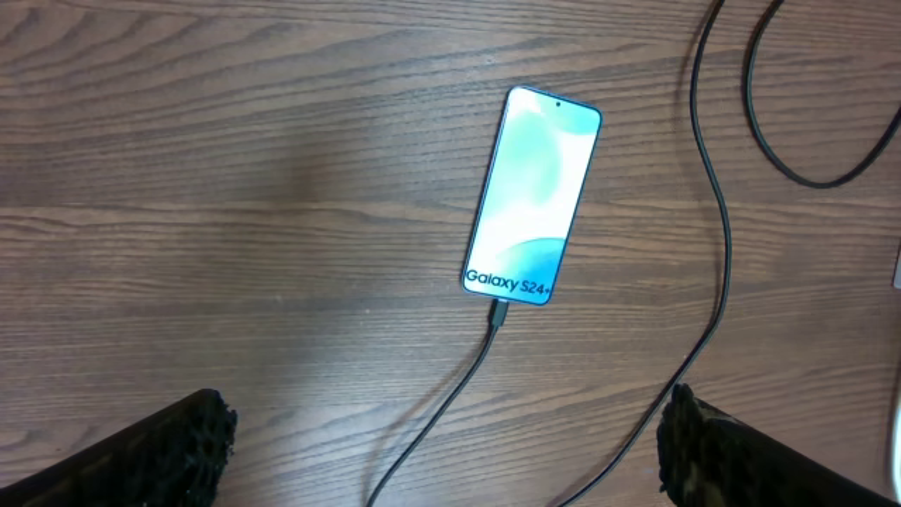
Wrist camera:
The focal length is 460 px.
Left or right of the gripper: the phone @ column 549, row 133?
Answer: right
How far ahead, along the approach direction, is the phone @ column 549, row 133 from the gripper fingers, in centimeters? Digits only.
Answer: 27.5
